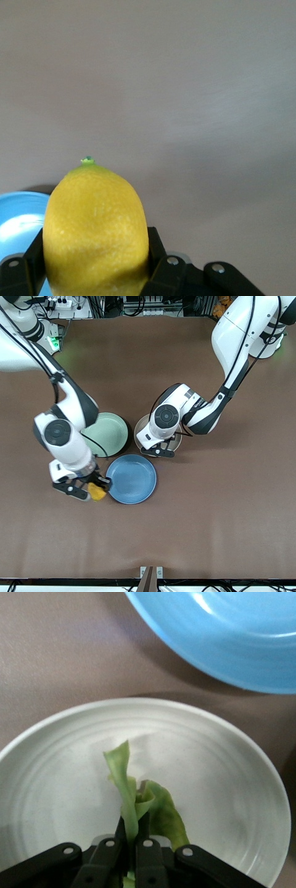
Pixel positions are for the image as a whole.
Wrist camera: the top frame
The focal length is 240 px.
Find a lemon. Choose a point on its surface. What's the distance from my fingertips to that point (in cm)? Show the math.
Where the fingertips would meet: pixel (99, 235), depth ~ 16.4 cm
Lemon: pixel (95, 222), depth ~ 12.1 cm
Forward = object depth - fingertip depth = 12.1 - 16.4 = -4.3 cm
Right of the fingertips ~ 0.1 cm
Down from the fingertips ~ -2.3 cm
Straight-line distance = sqrt(forward**2 + right**2 + down**2) = sqrt((-4.3)**2 + 0.1**2 + (-2.3)**2) = 4.9 cm
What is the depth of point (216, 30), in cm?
25.0
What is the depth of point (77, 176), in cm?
14.4
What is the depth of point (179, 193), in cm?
25.6
